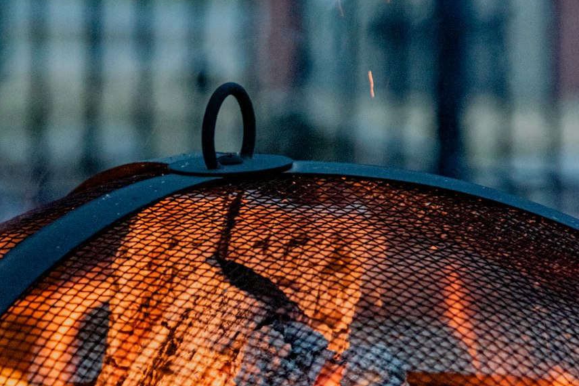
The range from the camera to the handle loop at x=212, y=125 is ninety-seven centimetres.
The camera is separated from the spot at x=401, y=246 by ninety-five centimetres.
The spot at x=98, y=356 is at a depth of ninety centimetres.
